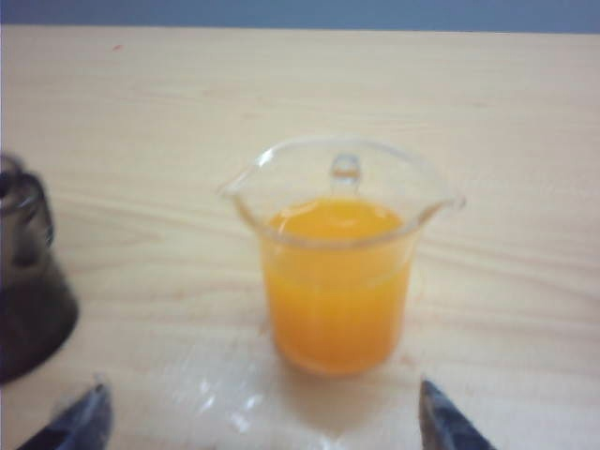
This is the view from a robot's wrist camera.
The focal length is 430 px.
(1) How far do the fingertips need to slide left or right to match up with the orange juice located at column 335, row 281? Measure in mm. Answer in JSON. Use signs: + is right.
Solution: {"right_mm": 17}
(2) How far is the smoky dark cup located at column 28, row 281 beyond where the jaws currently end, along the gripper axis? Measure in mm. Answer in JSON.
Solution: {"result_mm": 48}
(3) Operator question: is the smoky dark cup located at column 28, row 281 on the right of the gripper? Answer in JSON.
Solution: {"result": false}
